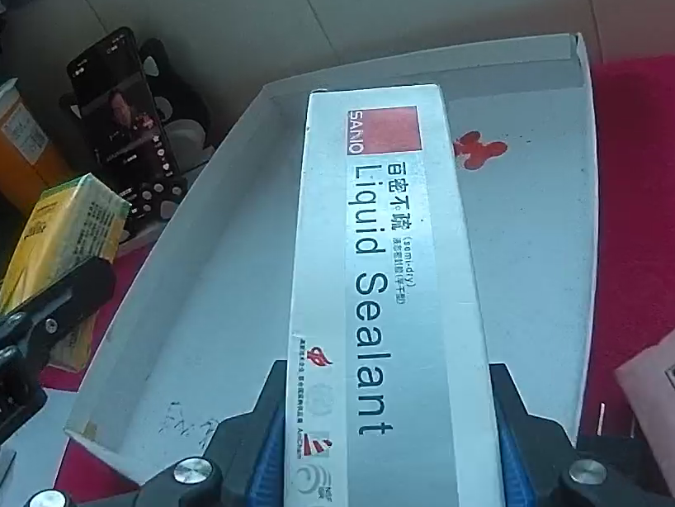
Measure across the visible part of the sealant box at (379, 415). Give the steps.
Real size: about 4.1 cm
Edge pixels: (285, 421), (494, 408)
Size in the image = sqrt((494 - 285)^2 + (421 - 408)^2) = 209 px
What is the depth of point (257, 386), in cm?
25.1
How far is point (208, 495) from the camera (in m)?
0.071
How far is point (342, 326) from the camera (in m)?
0.107
